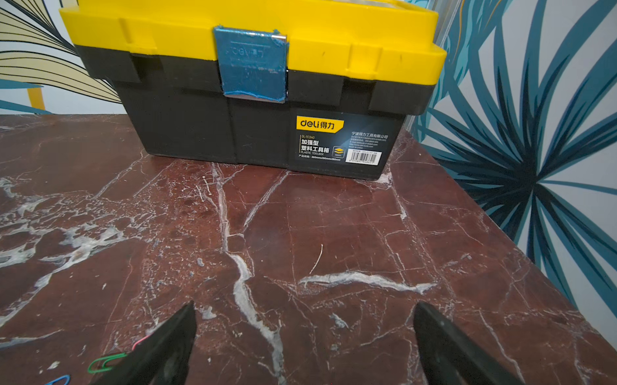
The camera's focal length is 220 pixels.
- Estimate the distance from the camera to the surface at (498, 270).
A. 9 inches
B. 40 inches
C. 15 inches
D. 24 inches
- A
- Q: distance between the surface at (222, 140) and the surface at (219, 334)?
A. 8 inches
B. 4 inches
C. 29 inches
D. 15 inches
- A
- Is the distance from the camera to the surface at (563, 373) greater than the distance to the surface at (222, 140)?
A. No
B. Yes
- A
